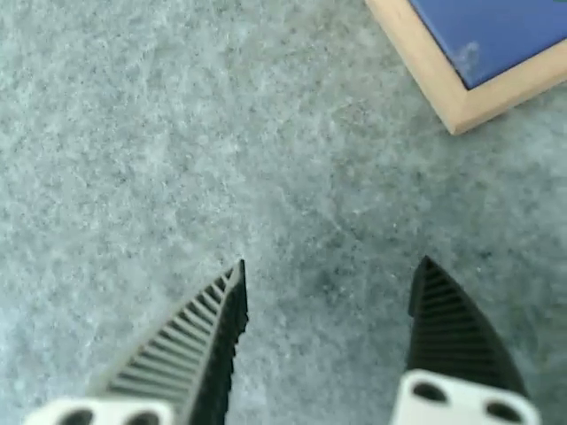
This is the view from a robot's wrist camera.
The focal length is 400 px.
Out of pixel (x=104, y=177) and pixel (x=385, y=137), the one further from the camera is pixel (x=104, y=177).
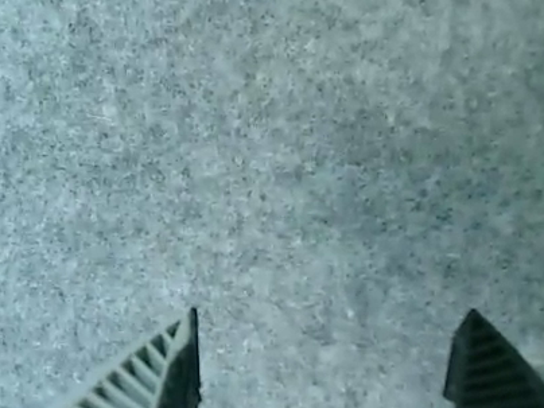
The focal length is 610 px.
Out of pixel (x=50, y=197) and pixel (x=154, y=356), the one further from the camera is pixel (x=50, y=197).
